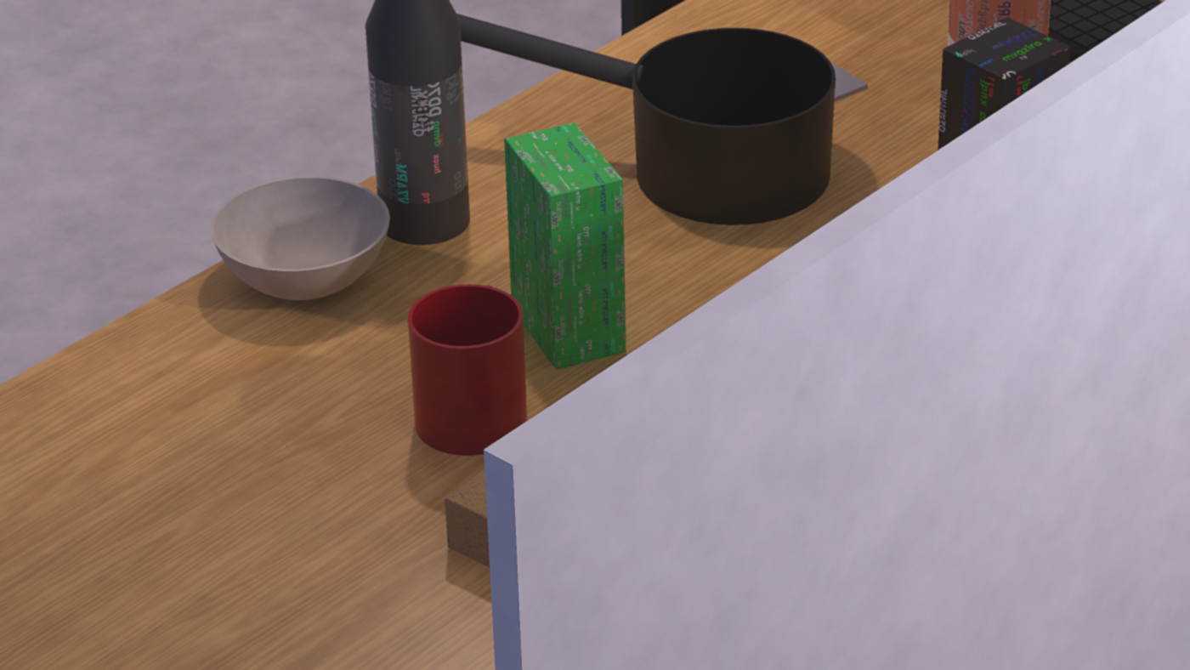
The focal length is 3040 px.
(1) From the bowl at (301, 235), how far is the pot at (713, 94)? No need to be exact. Tell me briefly.
Solution: Roughly 0.4 m in a straight line.
(2) i need the depth for the bowl at (301, 235)
No need to be exact. Answer in a sentence.
Solution: Its depth is about 2.5 m.
(3) Give me the direct distance from the point at (174, 40) to the mug at (467, 367). No need to be exact. Answer in a sentence.
Solution: The distance is about 2.2 m.
(4) The box at (566, 244): less than 5.6 m from camera?
Solution: yes
(5) If I'm looking through this camera, how far away is the point at (230, 33)? No need to be exact. Tell me briefly.
Solution: 4.3 m from the camera.
(6) Which of these two is further from the camera: the mug at (467, 367), the pot at (713, 94)? Answer in a sentence.
Solution: The pot is further.
